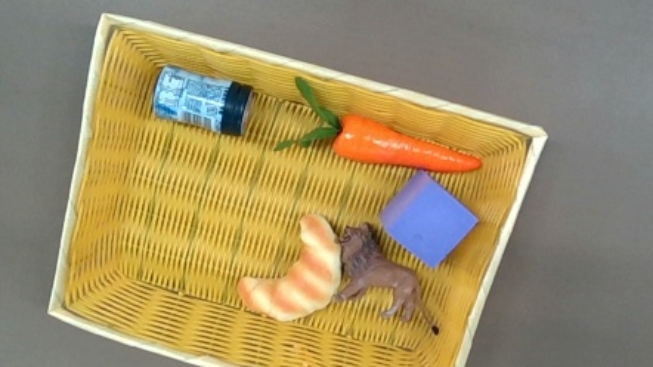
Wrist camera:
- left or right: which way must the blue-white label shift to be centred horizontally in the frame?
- right
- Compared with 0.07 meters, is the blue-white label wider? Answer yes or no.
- no
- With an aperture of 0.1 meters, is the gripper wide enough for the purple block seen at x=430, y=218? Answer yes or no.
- yes
